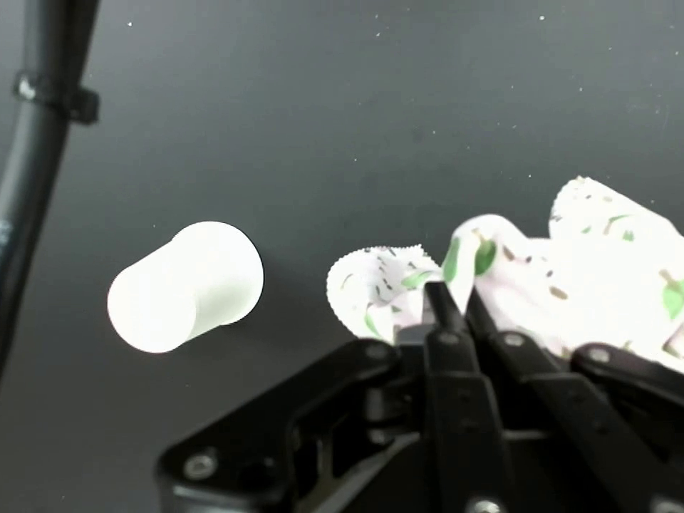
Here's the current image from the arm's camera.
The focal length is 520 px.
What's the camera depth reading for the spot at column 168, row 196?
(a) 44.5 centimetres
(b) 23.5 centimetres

a

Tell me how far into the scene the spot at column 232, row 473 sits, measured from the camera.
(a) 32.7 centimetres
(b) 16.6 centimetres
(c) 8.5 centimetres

c

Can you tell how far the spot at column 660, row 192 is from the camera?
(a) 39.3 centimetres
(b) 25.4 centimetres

a

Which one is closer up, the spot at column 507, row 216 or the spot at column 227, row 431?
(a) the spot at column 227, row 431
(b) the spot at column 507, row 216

a

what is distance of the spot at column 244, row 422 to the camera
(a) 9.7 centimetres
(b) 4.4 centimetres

a

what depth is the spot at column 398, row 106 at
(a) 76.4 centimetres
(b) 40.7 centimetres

b

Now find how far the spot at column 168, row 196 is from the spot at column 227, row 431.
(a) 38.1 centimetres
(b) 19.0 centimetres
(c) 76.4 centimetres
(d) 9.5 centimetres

a

